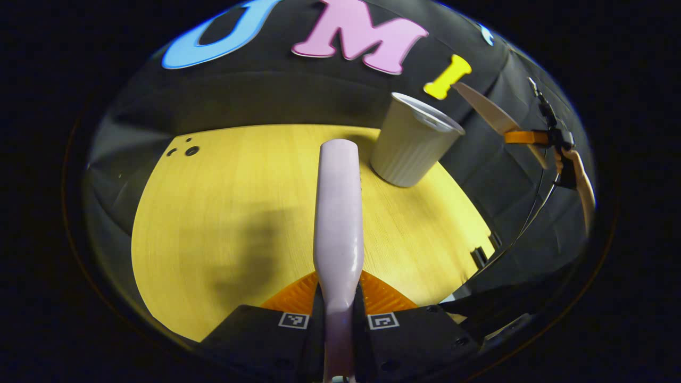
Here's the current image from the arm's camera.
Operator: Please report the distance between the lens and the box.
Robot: Not in frame
